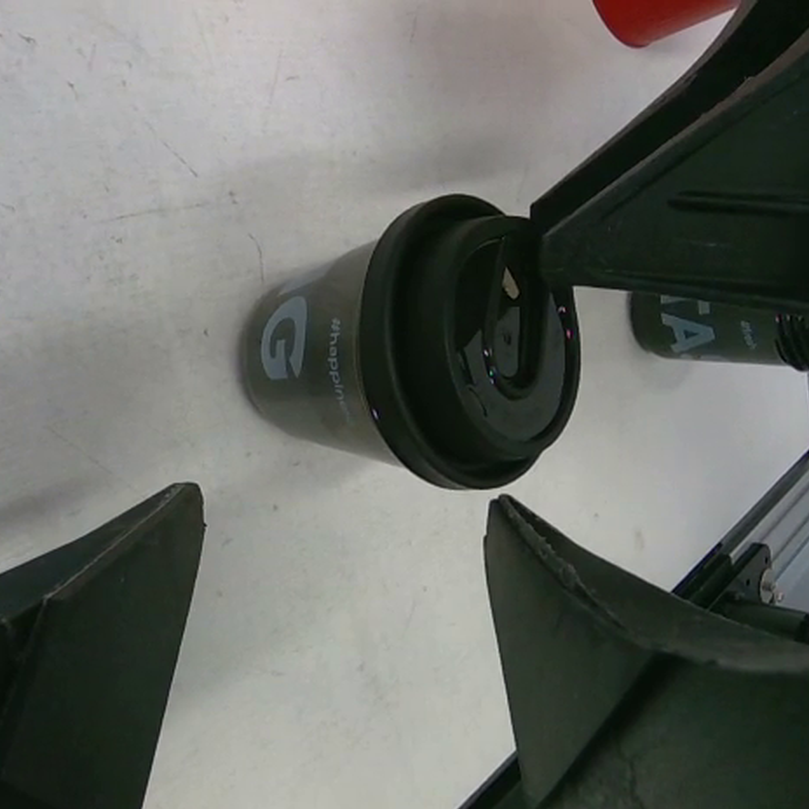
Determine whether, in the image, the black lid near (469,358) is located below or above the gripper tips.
above
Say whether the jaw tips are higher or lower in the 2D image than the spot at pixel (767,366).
lower
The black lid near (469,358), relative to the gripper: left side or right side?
right
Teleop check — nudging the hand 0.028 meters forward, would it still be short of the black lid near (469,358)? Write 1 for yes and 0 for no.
1
